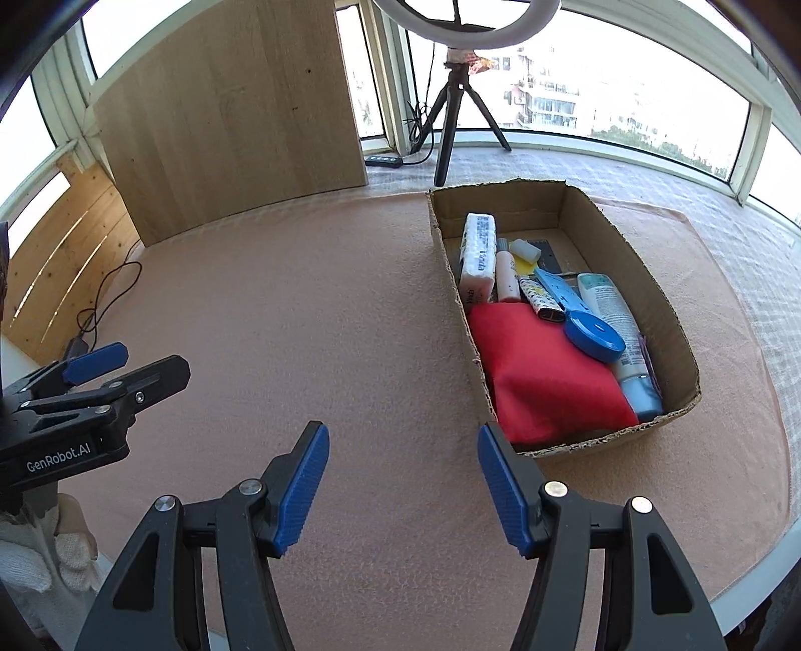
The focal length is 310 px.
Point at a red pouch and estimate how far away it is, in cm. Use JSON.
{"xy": [540, 374], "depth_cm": 16.7}
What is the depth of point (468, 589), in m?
0.158
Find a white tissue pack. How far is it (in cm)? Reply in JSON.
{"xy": [477, 256], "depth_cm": 22.8}
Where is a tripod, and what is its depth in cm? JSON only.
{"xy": [453, 94], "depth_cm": 32.7}
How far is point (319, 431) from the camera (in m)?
0.103
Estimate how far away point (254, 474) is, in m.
0.223
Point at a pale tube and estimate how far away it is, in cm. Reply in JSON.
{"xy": [615, 311], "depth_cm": 21.3}
